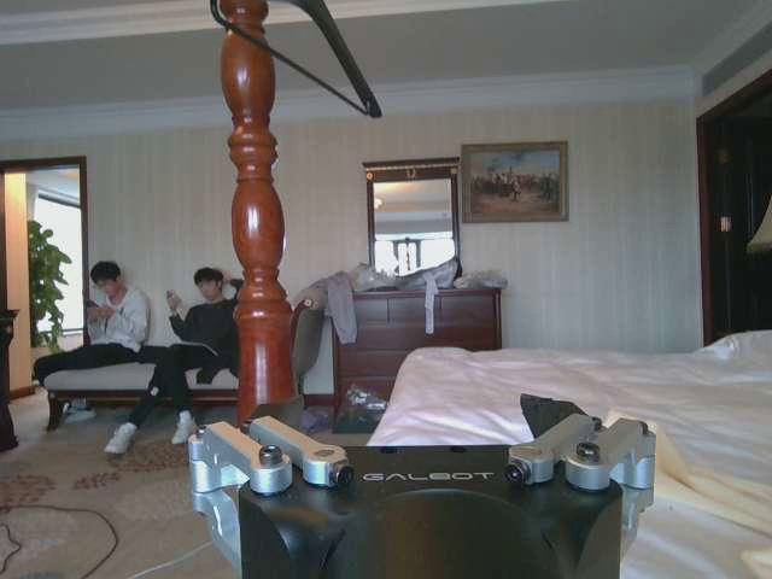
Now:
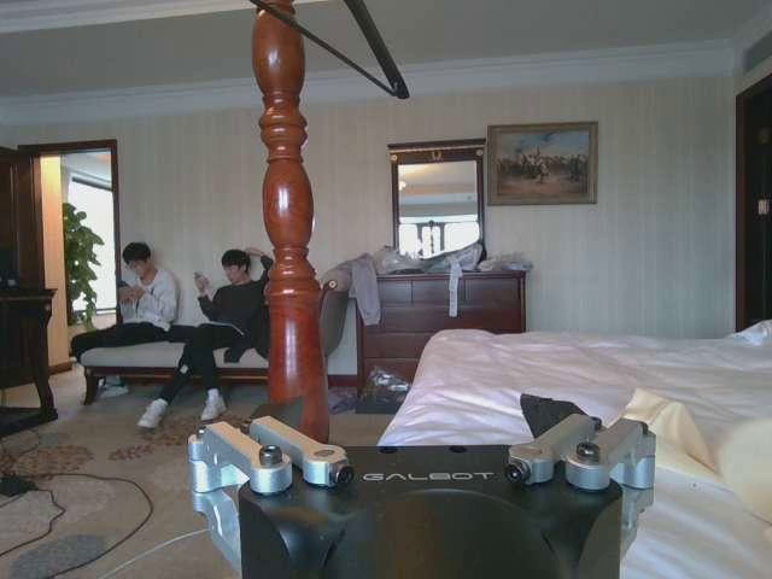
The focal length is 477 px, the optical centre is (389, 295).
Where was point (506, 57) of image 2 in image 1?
[477, 78]
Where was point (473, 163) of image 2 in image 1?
[447, 181]
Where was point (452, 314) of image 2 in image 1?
[429, 331]
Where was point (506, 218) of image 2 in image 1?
[480, 236]
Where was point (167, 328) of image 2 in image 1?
[137, 349]
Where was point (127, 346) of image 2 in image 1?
[94, 368]
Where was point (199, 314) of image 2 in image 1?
[170, 334]
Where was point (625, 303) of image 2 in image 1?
[598, 318]
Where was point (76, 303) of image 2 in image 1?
[41, 324]
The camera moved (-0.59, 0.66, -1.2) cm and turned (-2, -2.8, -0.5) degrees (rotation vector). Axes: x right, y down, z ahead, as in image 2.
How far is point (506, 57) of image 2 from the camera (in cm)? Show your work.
Same point in image 1: (477, 78)
Lens distortion: small
Corrected for the turn = (477, 78) rotated by (2, 2.8, 0.5) degrees = (505, 56)
Parallax in x = 505 - 506 = -1 px, too small to triangulate
Depth by eye: about 356.7 cm
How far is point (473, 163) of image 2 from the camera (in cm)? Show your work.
Same point in image 1: (447, 181)
Lens distortion: small
Corrected for the turn = (447, 181) rotated by (2, 2.8, 0.5) degrees = (473, 163)
Parallax in x = 473 - 473 = 0 px, too small to triangulate
Depth by eye: about 363.6 cm
